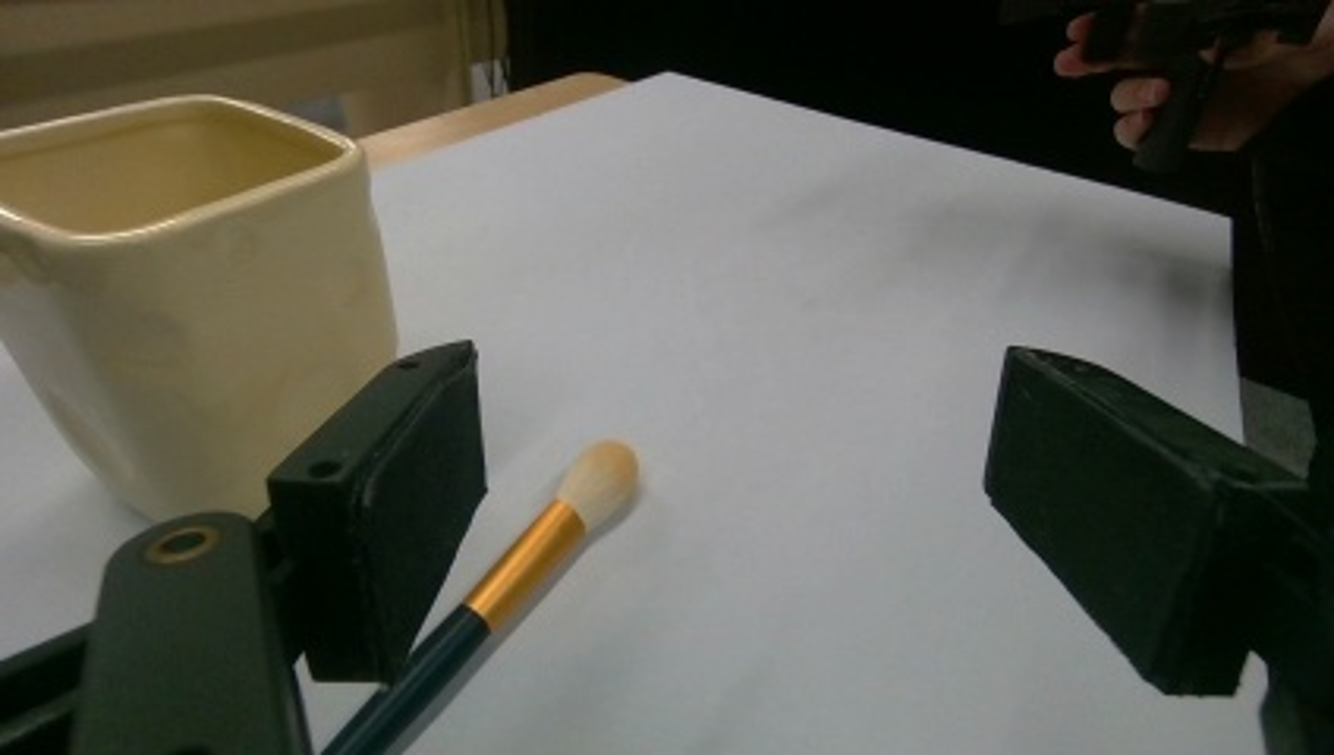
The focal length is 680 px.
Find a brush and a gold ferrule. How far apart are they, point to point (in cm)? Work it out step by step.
Brush: at (599, 479), depth ≈ 23.2 cm
Gold ferrule: at (552, 533), depth ≈ 22.0 cm
Difference in the image plane ≈ 2.1 cm
Depth difference = 23.2 - 22.0 = 1.2 cm
Straight-line distance = √(difference in the image plane² + depth difference²) = √(2.1² + 1.2²) = 2.4 cm
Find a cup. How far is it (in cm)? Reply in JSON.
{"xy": [196, 306], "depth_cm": 16.0}
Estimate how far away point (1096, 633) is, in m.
0.217
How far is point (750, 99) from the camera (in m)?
0.627
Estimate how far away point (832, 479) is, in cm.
26.1
